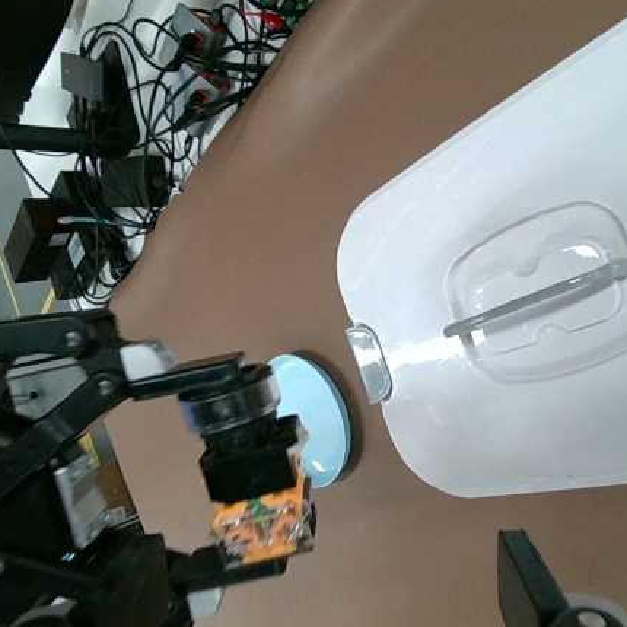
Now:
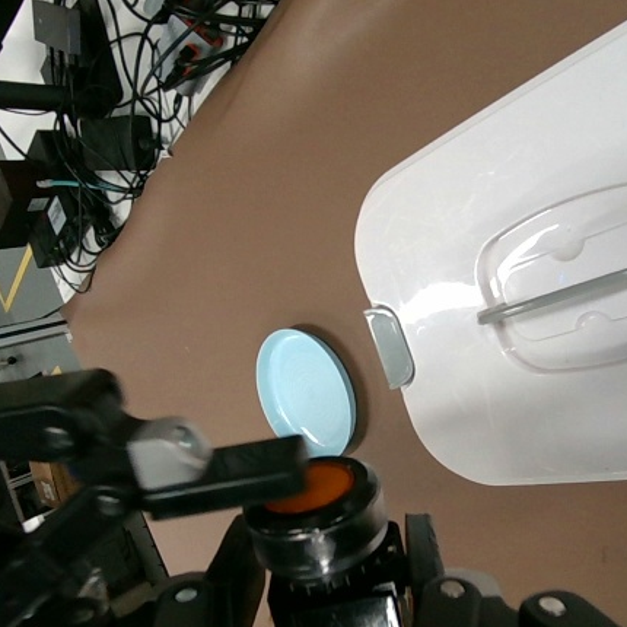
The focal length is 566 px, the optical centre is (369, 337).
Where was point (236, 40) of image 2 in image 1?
[242, 84]
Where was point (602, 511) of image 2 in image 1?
[586, 531]
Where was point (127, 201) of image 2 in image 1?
[141, 236]
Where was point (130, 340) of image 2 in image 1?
hidden
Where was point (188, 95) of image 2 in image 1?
[198, 136]
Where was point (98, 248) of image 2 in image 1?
[113, 281]
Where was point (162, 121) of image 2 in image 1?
[174, 160]
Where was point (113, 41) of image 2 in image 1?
[132, 88]
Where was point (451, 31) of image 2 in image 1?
[433, 72]
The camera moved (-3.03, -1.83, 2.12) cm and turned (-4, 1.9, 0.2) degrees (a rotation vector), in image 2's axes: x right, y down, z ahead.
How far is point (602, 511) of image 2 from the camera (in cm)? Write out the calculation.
Same point in image 1: (586, 531)
Lens distortion: small
Corrected for the turn = (586, 531) rotated by (4, -1.9, -0.2) degrees = (561, 485)
Disparity in x = 561 - 602 = -41 px
Pixels from centre = 561 - 369 = 192 px
Depth = (focal length * move right - pixels from centre * move ahead) / disparity = (566 * (-3.03) - 192 * 2.12) / (-41) = (-1714.98 - 407.04) / (-41) = -2122.02 / (-41) = 51.8 cm
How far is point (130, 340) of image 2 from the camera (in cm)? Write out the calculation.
Same point in image 1: hidden, so can't triangulate
Depth ~ 107.6 cm
